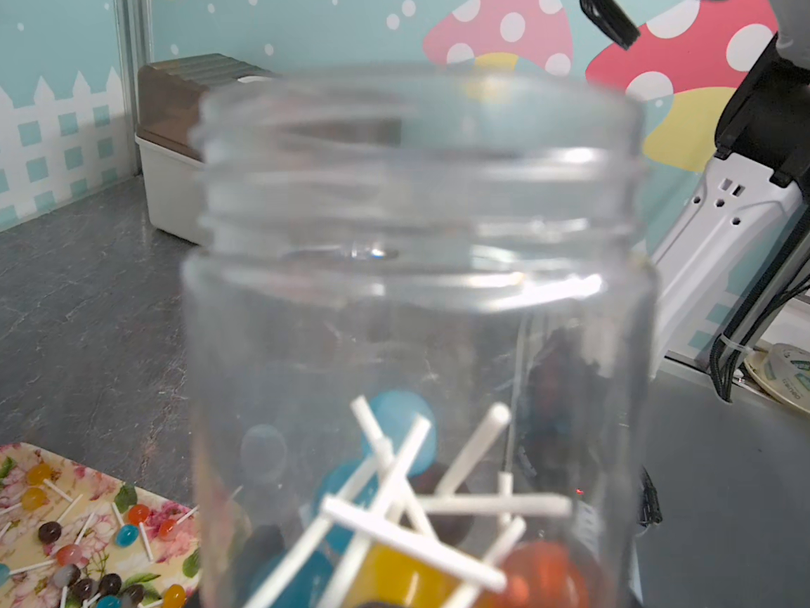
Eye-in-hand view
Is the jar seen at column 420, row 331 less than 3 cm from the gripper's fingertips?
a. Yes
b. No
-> b.
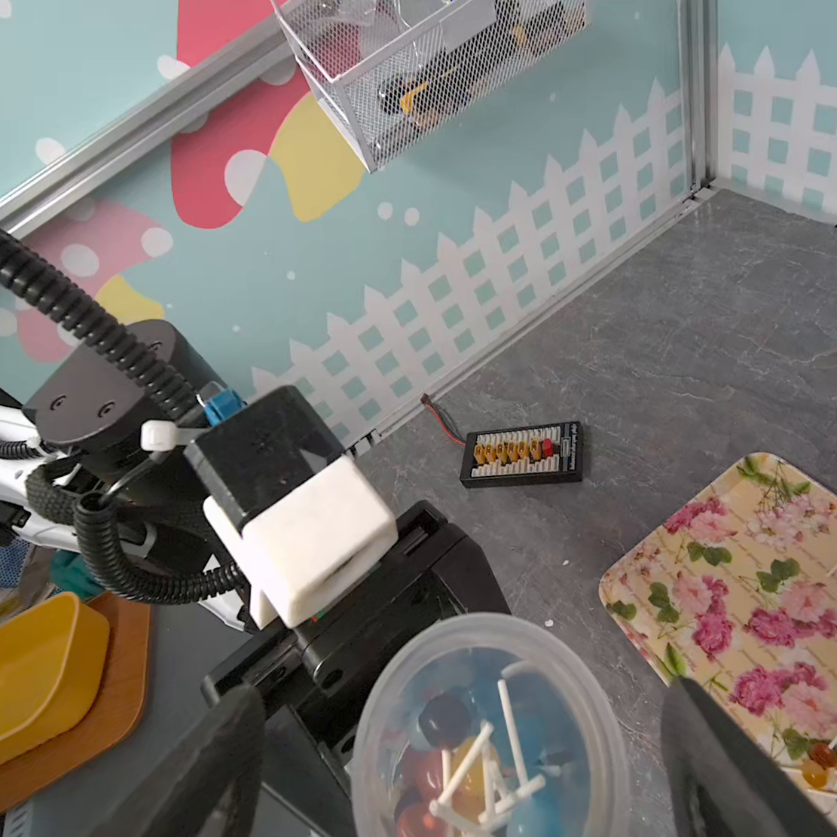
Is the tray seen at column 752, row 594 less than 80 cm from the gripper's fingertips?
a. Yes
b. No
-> a.
